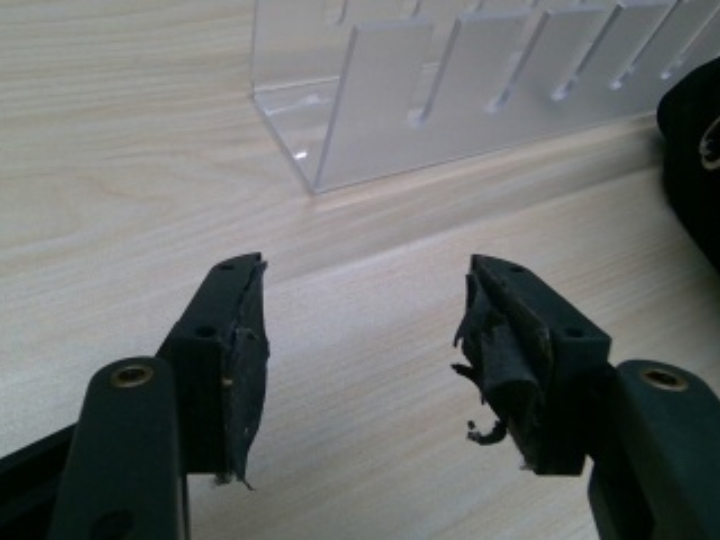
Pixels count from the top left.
From the camera, how far is the brass eyelet @ (714, 140)?
=> The depth is 22.0 centimetres.
How far into the scene is the spot at (93, 259), counting from the camera?
=> It's 15.3 centimetres away.
What depth does the camera see the spot at (669, 390) at?
=> I'd estimate 6.7 centimetres.
